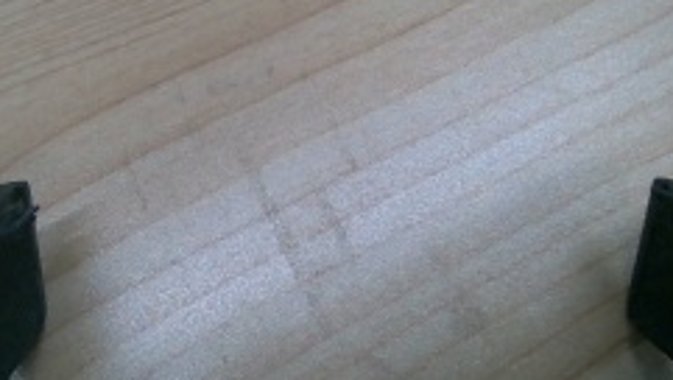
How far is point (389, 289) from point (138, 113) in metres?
0.055

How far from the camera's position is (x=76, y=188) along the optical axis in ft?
0.340

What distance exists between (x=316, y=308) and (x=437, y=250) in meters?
0.023

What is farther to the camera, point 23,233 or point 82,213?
point 82,213

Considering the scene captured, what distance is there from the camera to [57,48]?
0.111m

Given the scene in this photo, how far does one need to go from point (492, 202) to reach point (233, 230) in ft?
0.149

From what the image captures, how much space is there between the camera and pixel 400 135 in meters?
0.112

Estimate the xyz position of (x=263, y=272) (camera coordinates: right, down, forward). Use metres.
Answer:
(-0.012, 0.014, 0.103)

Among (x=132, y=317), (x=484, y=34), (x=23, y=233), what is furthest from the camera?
(x=484, y=34)

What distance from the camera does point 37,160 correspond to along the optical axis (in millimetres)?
104

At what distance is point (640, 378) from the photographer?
0.103m

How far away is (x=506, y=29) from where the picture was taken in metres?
0.120

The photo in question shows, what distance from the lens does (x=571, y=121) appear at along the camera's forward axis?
11.5 cm

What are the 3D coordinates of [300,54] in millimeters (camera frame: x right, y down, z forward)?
(-7, -26, 115)

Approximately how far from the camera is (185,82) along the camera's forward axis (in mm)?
111

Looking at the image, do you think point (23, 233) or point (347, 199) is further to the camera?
point (347, 199)

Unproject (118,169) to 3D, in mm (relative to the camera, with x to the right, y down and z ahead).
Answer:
(-39, -4, 105)

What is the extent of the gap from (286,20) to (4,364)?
0.077 m

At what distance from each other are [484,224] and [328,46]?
4.4 cm

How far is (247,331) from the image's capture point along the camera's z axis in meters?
0.099

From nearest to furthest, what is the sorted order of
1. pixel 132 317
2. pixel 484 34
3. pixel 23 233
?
pixel 23 233 → pixel 132 317 → pixel 484 34

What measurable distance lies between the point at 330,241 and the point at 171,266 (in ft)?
0.090
